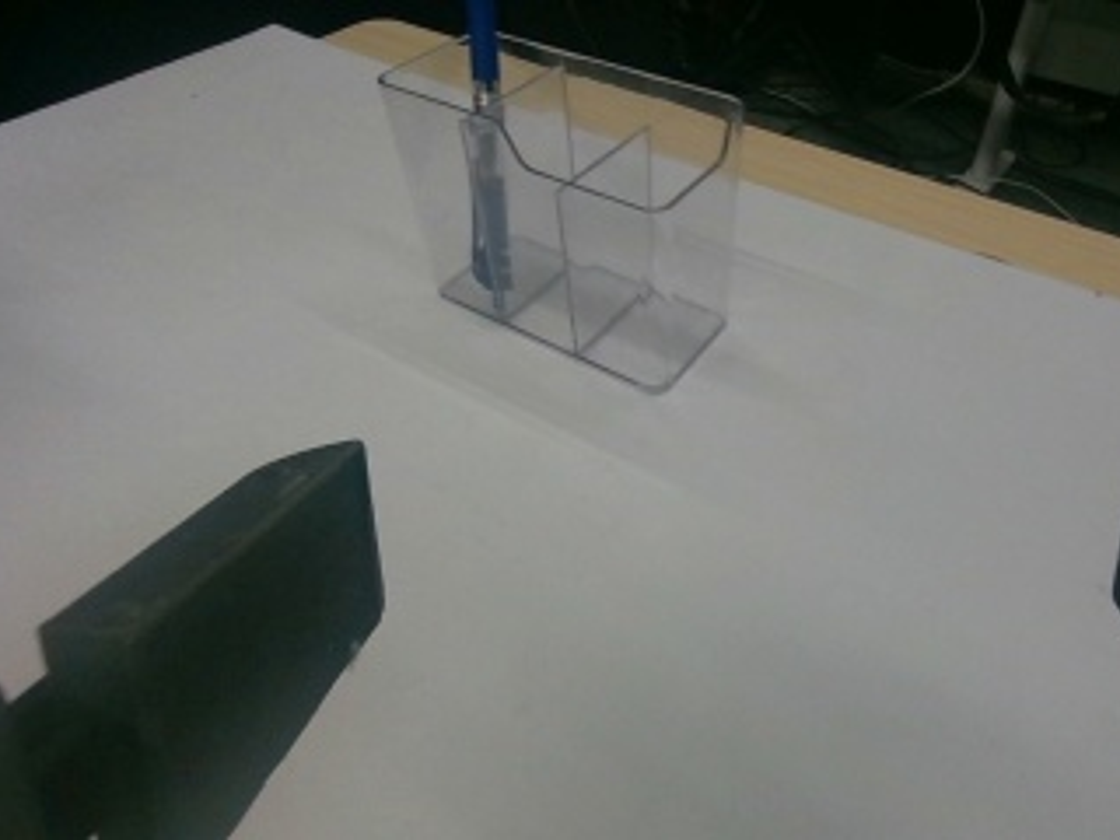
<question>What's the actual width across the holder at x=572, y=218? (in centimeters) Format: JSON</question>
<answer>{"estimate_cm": 13.2}</answer>
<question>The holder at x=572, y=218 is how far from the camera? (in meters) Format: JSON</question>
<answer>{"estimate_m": 0.266}</answer>
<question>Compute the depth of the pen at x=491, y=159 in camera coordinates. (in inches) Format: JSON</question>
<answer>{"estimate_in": 10.5}</answer>
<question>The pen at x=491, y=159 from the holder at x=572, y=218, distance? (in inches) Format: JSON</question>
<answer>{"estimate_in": 1.4}</answer>
